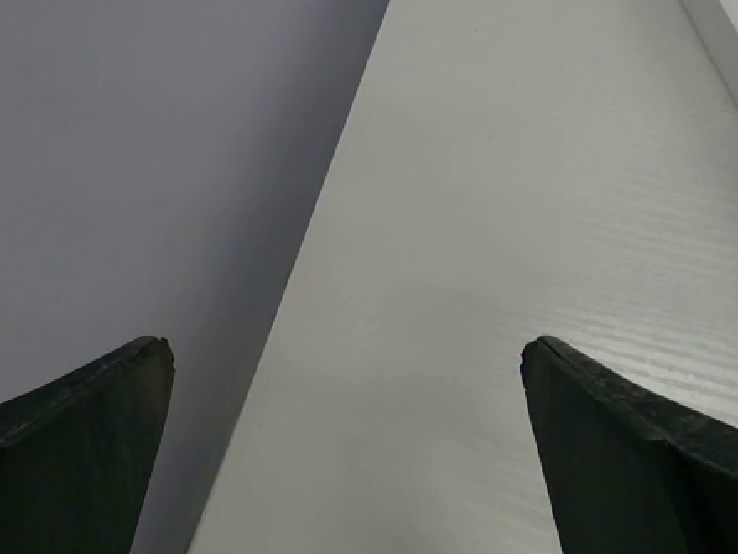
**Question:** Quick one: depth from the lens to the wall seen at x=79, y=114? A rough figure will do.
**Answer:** It's roughly 9 inches from the lens.

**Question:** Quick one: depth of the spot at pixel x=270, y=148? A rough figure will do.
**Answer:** It's roughly 12 inches from the lens.

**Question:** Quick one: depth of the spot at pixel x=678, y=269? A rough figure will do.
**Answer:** It's roughly 9 inches from the lens.

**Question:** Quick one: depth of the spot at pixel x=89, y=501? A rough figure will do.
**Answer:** It's roughly 4 inches from the lens.

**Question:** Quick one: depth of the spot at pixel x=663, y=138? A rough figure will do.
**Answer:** It's roughly 9 inches from the lens.

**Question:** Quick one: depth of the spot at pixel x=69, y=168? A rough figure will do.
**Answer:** It's roughly 9 inches from the lens.

